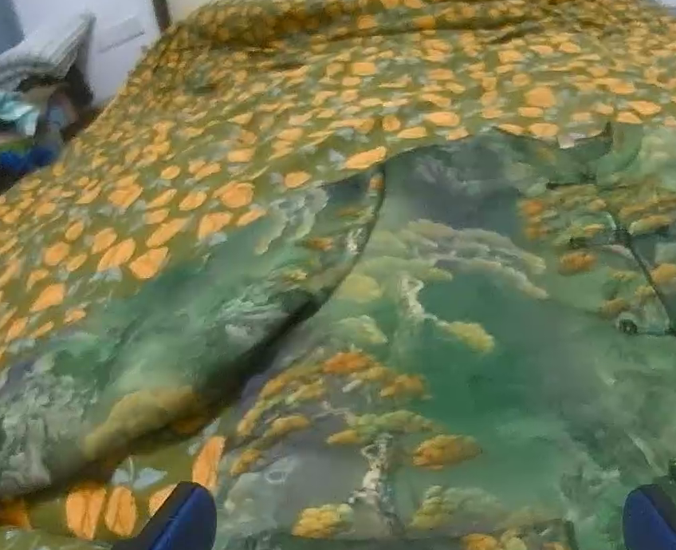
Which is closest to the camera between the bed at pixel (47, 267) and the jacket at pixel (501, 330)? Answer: The jacket
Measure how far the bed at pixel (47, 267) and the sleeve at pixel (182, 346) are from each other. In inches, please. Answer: 15 in
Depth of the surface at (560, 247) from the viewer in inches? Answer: 13 in
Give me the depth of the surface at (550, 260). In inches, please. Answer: 12 in
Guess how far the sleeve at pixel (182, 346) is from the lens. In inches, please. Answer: 12 in
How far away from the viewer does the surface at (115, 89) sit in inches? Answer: 76 in
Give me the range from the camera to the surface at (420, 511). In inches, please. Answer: 7 in
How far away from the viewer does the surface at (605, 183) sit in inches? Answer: 16 in
